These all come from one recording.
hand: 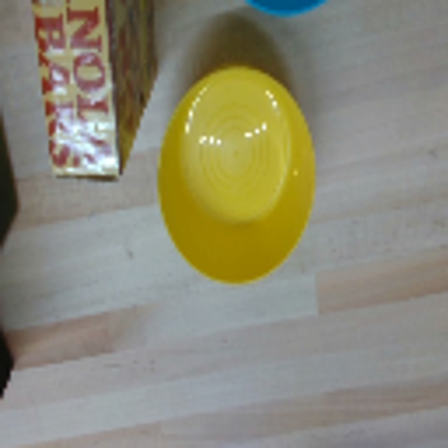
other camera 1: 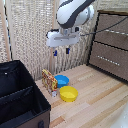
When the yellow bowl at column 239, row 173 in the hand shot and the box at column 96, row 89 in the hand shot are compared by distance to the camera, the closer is the box.
